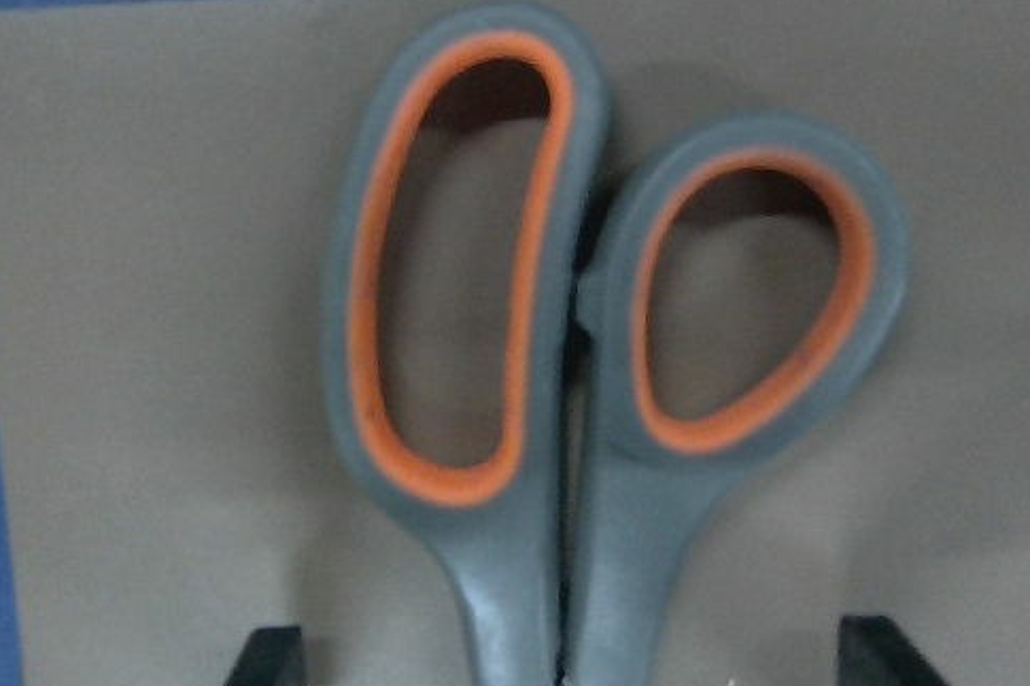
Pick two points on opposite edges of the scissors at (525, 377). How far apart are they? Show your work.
Real size ~ 6.5 cm
Edges: (330, 261), (723, 495)
Size in the image = sqrt((723 - 330)**2 + (495 - 261)**2) = 457 px
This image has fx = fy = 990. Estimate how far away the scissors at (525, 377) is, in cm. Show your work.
Depth = focal length * real size / size in the image = 990 * 6.5 / 457 = 14.1 cm
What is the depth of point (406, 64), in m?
0.140
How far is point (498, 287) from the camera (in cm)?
14.5
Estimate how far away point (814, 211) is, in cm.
14.3
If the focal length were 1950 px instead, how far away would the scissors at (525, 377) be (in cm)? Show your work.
Depth = focal length * real size / size in the image = 1950 * 6.5 / 457 = 27.7 cm
